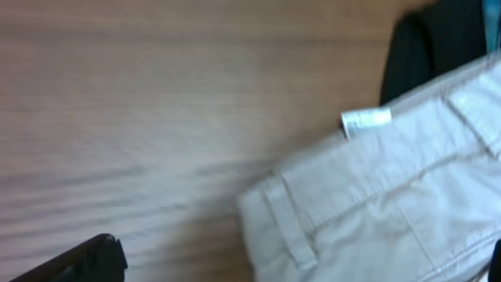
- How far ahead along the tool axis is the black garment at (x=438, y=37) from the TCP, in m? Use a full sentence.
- The approach-axis offset between the TCP and the black garment at (x=438, y=37) is 0.219 m.
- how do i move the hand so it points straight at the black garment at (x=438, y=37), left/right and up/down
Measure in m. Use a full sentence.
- The sideways and vertical offset from the gripper's axis to the black garment at (x=438, y=37) is 0.097 m right and 0.001 m up.
